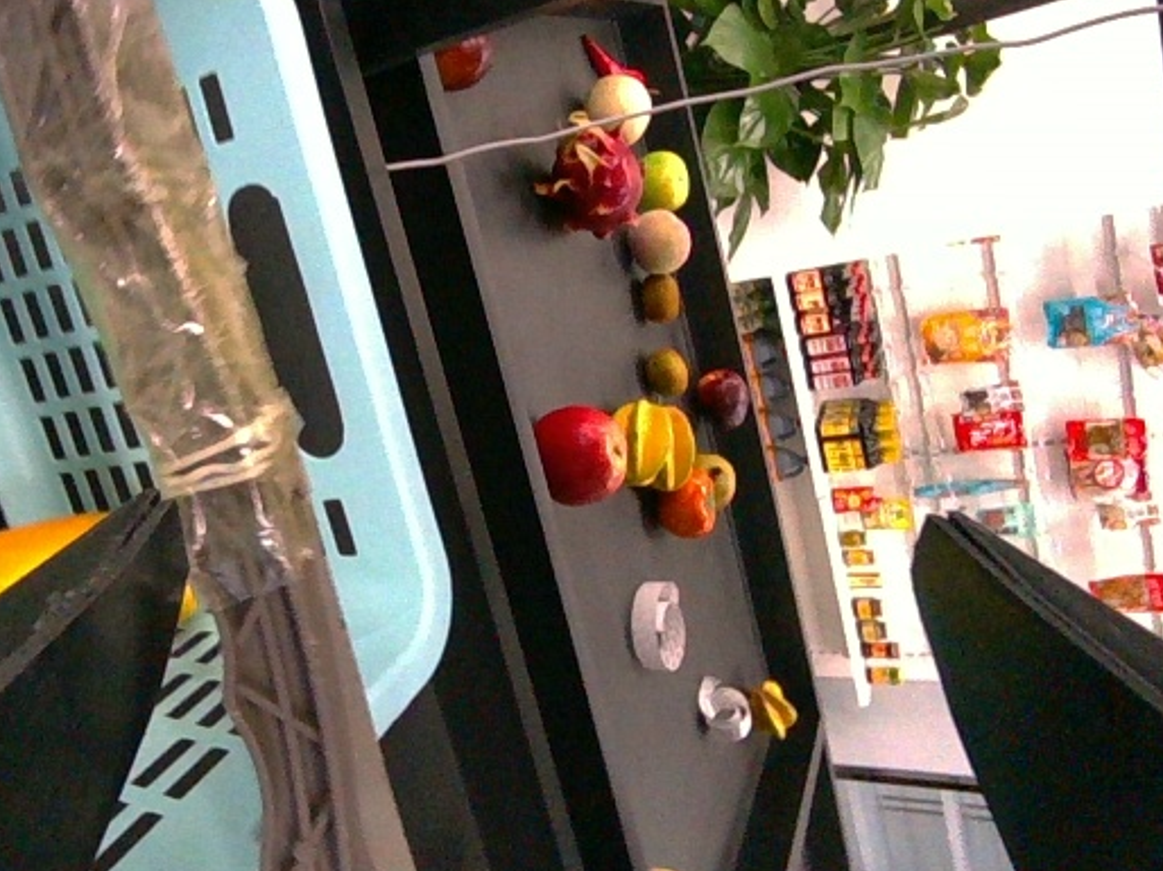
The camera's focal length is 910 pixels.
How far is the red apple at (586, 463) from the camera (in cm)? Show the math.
Physical span ≈ 9.3 cm
Edges: (572, 405), (596, 499)
Span in the image = sqrt((596 - 572)^2 + (499 - 405)^2) = 97 px
Depth = focal length * physical span / span in the image = 910 * 9.3 / 97 = 87.2 cm
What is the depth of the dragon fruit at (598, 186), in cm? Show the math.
Physical span ≈ 11.8 cm
Edges: (560, 145), (632, 223)
Span in the image = sqrt((632 - 560)^2 + (223 - 145)^2) = 106 px
Depth = focal length * physical span / span in the image = 910 * 11.8 / 106 = 101.3 cm
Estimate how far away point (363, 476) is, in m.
0.364
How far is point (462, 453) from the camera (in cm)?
61.7
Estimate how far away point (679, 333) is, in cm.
131.5
